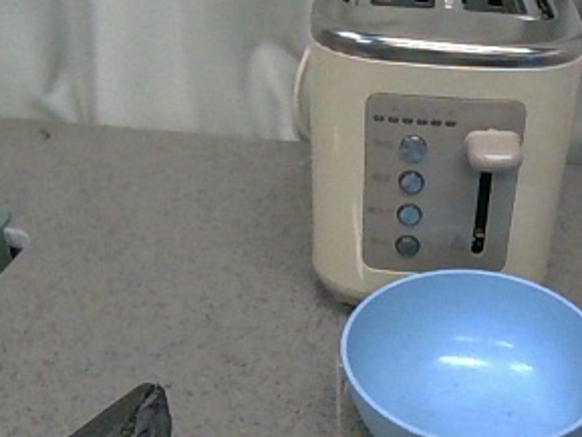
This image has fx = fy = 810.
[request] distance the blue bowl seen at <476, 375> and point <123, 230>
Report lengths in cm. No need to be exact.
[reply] approximately 29cm
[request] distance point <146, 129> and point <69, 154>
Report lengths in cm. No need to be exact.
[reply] approximately 7cm
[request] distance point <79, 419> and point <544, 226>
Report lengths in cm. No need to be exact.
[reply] approximately 28cm
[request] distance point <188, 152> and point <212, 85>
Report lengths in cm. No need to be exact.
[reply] approximately 6cm
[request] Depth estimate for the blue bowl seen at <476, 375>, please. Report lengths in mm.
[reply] approximately 445mm
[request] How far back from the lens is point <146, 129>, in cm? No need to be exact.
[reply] approximately 77cm
